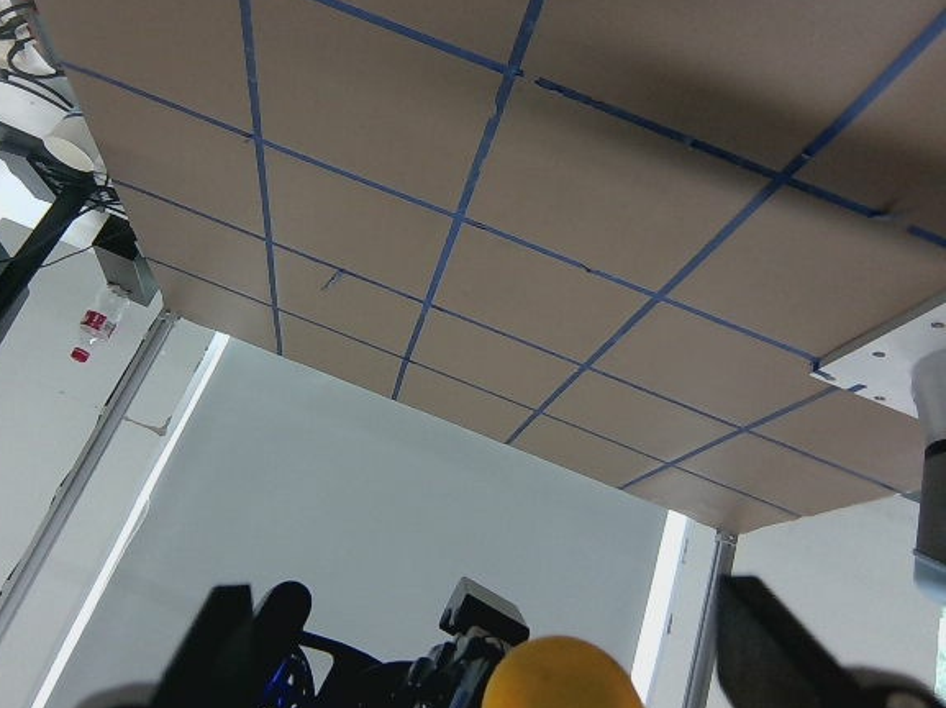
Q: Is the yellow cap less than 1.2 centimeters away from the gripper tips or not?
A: Nope
